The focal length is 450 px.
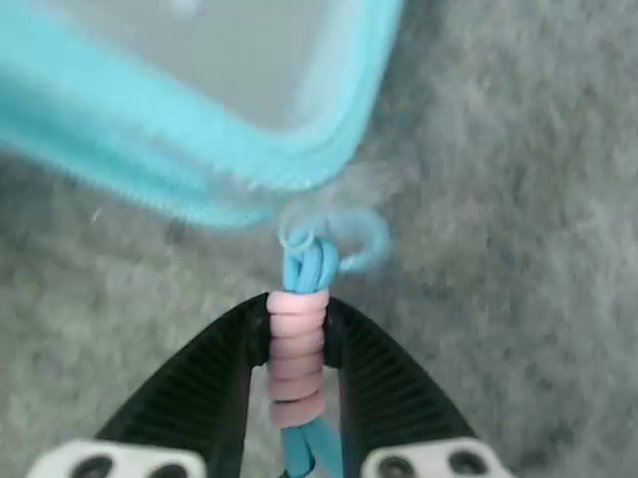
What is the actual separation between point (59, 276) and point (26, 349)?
28mm

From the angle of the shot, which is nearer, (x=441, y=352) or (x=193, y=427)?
(x=193, y=427)

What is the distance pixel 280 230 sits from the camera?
0.157 m

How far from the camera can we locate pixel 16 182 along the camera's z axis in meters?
0.151

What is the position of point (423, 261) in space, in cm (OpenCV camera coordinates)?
(3.6, 0.8, 17.1)

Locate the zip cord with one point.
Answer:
(296, 370)

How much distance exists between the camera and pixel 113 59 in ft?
0.494

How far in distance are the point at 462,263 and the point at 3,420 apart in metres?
0.174

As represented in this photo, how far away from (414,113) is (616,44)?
0.088 metres

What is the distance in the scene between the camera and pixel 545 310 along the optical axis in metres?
0.178

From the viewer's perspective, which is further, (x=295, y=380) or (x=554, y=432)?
(x=554, y=432)

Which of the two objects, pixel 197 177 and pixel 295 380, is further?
pixel 197 177

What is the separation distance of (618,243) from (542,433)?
0.270 feet

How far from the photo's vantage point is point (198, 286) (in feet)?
0.526

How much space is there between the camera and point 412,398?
3.66 inches

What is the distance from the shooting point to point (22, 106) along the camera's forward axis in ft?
0.468

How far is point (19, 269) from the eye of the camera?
15.2 centimetres

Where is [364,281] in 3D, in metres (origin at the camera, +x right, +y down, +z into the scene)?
(0.014, 0.016, 0.168)
